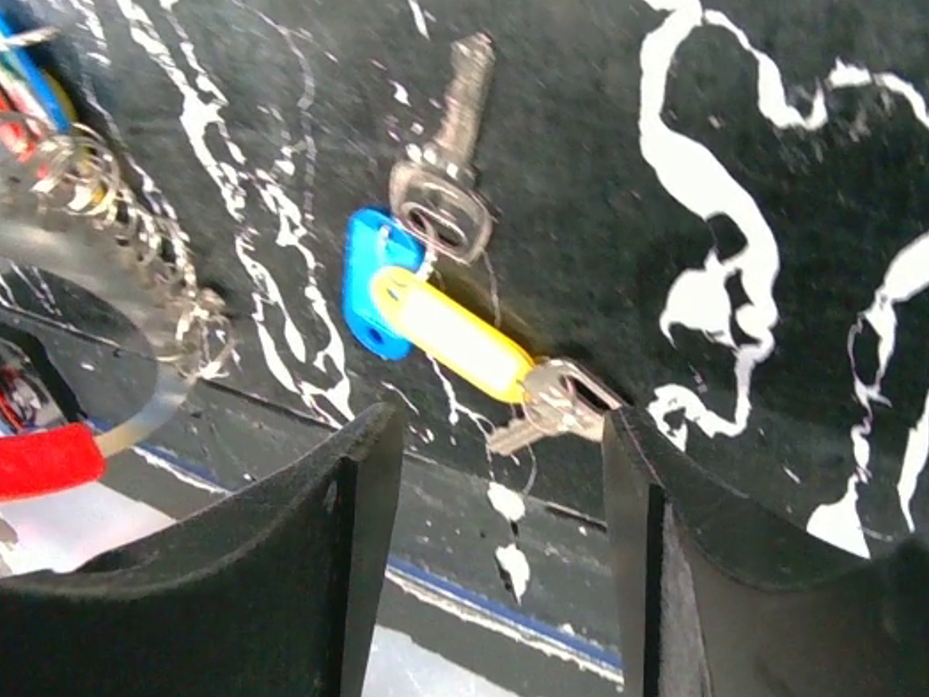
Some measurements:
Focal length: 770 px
Prompt: Are the jaws located left of the silver key @ <566, 403> in this frame? Yes or no?
Response: Yes.

Prompt: Does the yellow key @ <461, 341> fall inside a 6 centimetres radius around the gripper's fingertips? Yes or no?
Response: Yes.

Prompt: i'm wondering: would 3.2 centimetres forward leave the fingertips short of the silver key @ <566, 403>? Yes or no?
Response: No.

